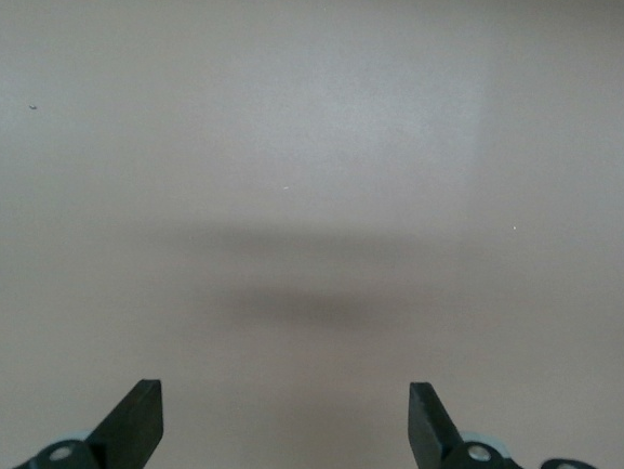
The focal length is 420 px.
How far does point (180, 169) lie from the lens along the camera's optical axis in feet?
1.63

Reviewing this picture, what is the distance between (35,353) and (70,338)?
0.177ft

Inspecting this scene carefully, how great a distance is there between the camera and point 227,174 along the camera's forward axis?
1.630 ft

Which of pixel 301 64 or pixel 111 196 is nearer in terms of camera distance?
pixel 301 64

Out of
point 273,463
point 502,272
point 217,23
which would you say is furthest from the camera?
point 273,463

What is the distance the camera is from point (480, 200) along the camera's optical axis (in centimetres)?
49.0

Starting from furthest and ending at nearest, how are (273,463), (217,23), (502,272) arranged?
1. (273,463)
2. (502,272)
3. (217,23)

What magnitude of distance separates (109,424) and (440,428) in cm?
9.3

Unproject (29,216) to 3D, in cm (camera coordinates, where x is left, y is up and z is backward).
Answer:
(34.8, 2.3, -51.4)

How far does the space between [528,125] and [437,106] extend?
10.6 centimetres

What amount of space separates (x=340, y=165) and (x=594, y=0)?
0.33 m

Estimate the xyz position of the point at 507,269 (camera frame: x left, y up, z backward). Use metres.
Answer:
(-0.235, -0.042, -0.501)

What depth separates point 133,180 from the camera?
50.2 centimetres

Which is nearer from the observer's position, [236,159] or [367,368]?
[236,159]

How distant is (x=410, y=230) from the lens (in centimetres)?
49.8

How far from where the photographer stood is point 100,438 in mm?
114

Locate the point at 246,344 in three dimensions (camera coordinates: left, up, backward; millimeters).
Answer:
(83, -139, -528)

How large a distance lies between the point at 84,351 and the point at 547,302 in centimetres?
58.4

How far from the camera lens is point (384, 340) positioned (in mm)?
520

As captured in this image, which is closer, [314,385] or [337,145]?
[337,145]

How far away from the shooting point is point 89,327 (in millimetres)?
533

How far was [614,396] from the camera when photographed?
0.52 metres

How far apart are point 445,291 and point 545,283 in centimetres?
12.1
